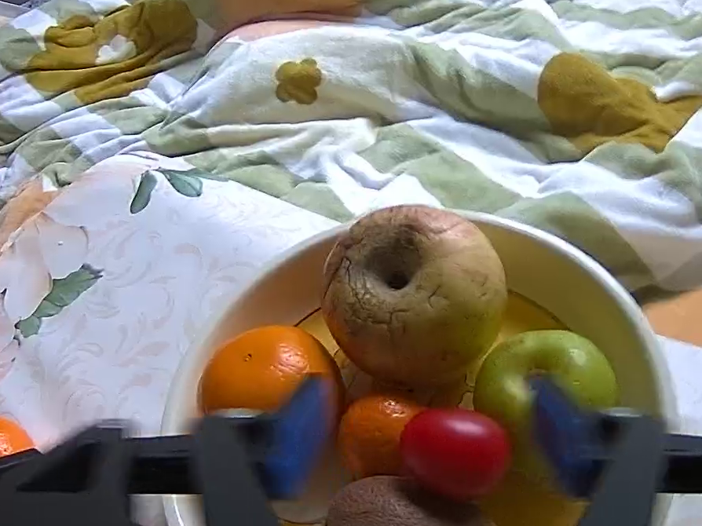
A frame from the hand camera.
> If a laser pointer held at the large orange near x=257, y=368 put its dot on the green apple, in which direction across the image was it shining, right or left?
right
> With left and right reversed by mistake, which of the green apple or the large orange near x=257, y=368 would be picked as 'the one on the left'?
the green apple
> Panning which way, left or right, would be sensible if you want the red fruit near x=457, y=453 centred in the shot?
right
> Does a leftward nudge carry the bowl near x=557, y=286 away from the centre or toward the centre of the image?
toward the centre
